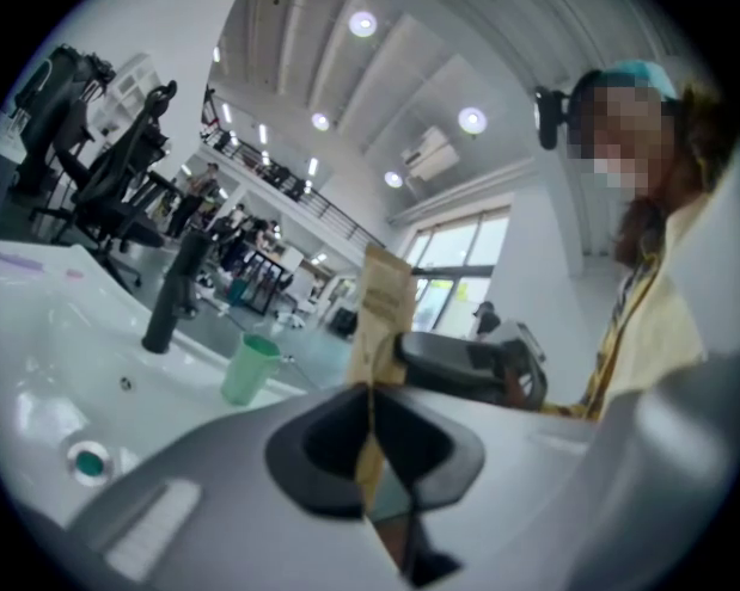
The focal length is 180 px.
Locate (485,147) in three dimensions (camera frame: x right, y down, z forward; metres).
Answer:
(2.769, -3.524, 3.104)

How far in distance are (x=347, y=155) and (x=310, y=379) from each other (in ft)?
23.165

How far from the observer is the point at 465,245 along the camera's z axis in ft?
12.764

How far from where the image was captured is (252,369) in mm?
202

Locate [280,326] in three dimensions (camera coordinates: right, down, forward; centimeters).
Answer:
(-124.1, 43.4, 231.8)

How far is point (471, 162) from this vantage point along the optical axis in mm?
3695

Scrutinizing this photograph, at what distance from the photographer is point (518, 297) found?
2048 mm

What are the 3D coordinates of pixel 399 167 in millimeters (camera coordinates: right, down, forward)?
(1045, -4435, 5408)

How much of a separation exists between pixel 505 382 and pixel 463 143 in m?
5.500

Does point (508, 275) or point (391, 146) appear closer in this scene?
point (508, 275)

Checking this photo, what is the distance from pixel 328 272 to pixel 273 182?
4.229 metres

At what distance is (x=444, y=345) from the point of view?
4.94 inches

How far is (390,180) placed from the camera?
492.9 cm

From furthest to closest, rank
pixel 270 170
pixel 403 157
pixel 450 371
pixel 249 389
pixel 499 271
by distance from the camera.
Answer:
pixel 270 170, pixel 403 157, pixel 499 271, pixel 249 389, pixel 450 371

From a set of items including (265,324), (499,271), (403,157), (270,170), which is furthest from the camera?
(270,170)

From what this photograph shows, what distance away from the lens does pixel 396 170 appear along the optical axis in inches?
219.71

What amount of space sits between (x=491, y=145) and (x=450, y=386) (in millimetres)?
5344

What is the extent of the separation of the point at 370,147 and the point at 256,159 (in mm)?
3972

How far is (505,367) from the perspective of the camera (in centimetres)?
13.3

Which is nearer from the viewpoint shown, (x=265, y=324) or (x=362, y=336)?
(x=362, y=336)

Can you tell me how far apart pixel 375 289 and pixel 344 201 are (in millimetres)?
6680

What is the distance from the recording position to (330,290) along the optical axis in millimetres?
7654

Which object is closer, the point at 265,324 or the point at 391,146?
the point at 265,324
